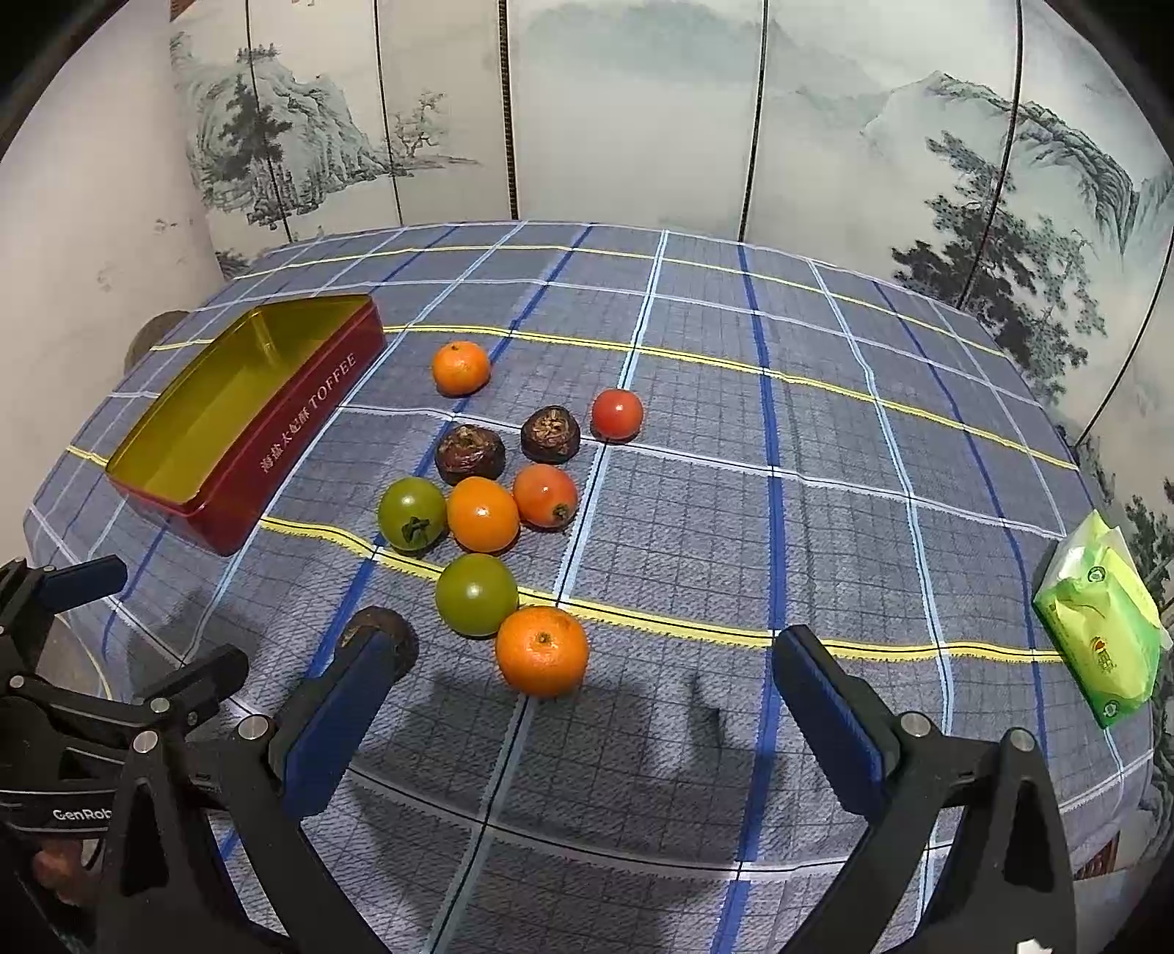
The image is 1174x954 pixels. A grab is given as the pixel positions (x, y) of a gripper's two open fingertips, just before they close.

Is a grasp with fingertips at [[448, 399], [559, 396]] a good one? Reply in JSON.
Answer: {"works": false, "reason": "slips"}

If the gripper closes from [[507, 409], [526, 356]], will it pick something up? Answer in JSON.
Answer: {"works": false, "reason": "misses"}

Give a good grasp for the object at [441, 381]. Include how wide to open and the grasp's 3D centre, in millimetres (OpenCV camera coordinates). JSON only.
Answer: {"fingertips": [[417, 376], [516, 374]], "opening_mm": 76, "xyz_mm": [-86, -90, 311]}

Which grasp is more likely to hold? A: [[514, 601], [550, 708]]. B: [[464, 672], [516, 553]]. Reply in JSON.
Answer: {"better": "B", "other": "finger_hits_object"}

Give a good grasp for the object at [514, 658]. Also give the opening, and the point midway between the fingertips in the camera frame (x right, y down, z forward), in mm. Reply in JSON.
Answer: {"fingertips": [[470, 682], [553, 594]], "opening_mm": 55, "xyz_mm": [-31, 61, 190]}

